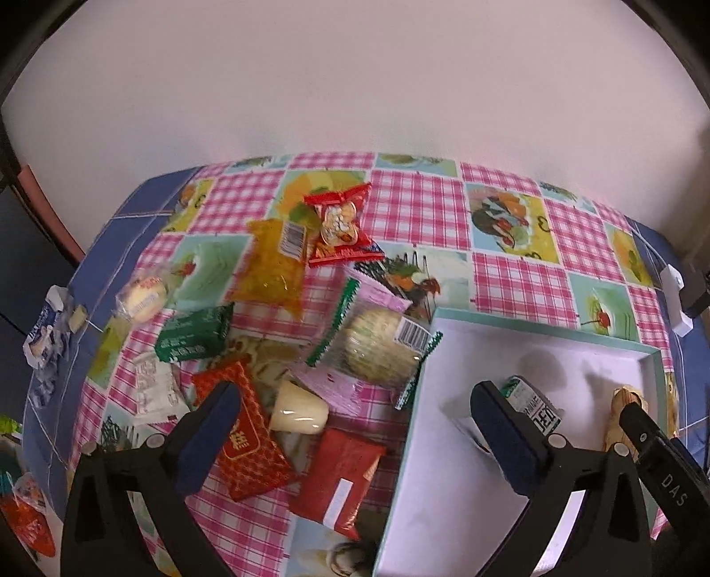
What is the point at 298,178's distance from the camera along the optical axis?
0.344m

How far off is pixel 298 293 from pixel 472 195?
0.246m

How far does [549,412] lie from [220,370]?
0.870 ft

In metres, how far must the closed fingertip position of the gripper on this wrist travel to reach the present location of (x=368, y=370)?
0.039

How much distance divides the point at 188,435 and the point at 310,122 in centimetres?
41.8

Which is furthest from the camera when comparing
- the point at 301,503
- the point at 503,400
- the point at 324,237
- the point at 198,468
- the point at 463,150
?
the point at 463,150

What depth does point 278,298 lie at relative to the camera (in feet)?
0.756

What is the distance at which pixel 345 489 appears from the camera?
148mm

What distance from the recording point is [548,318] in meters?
0.221

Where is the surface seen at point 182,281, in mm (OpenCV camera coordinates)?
(-207, -28, 282)

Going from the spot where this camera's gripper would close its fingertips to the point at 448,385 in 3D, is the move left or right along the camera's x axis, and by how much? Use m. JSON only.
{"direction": "right", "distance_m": 0.074}

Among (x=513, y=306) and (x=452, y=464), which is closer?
(x=452, y=464)

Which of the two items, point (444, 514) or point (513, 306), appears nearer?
point (444, 514)

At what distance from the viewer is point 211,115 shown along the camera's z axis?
0.340m

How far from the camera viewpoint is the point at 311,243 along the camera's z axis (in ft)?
0.898

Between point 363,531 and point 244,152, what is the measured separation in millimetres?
539

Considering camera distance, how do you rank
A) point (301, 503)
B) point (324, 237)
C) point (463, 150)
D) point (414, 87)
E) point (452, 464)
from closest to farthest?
point (301, 503)
point (452, 464)
point (324, 237)
point (414, 87)
point (463, 150)

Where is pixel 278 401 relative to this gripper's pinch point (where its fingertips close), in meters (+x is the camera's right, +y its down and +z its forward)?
(-0.050, 0.030, 0.040)

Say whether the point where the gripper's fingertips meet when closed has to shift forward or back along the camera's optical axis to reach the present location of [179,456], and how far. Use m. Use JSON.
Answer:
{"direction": "back", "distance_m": 0.074}

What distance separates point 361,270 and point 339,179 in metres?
0.150

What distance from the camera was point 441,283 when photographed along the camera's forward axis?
251 millimetres

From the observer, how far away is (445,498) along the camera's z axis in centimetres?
15.3

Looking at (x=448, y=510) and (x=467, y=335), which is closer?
(x=448, y=510)

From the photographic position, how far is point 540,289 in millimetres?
237

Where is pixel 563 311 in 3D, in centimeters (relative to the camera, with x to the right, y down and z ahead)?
(21.7, 0.7, 22.2)

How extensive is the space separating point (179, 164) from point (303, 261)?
45.3 centimetres

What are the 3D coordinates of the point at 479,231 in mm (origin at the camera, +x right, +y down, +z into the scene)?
(142, -84, 279)
